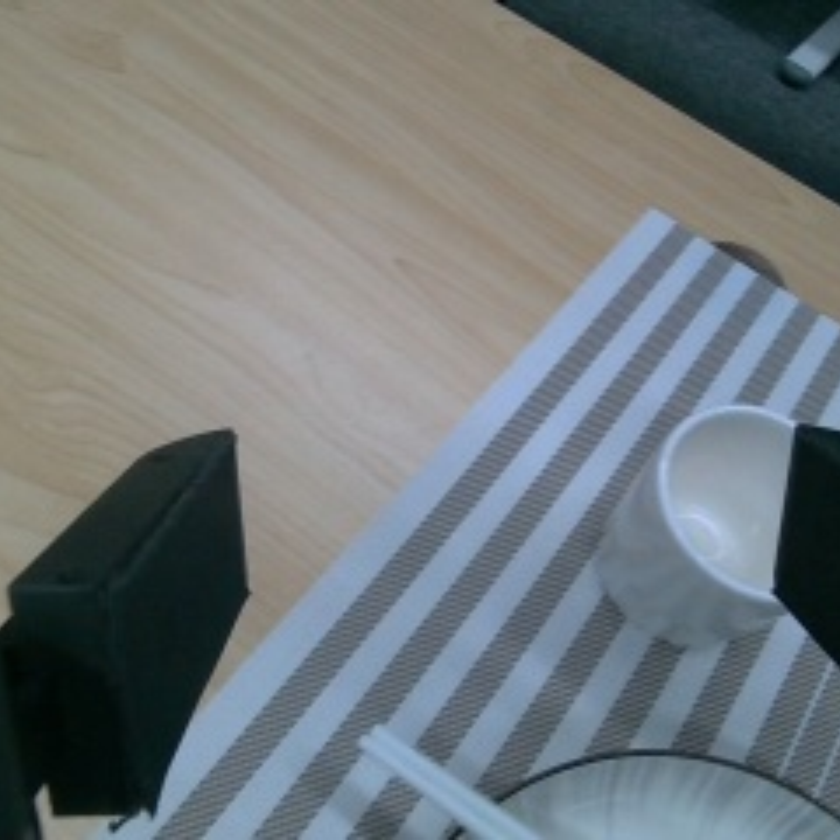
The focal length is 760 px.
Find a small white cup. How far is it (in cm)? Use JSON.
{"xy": [687, 551], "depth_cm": 21.6}
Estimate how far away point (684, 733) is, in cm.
25.6
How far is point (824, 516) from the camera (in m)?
0.088
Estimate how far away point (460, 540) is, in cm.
27.9
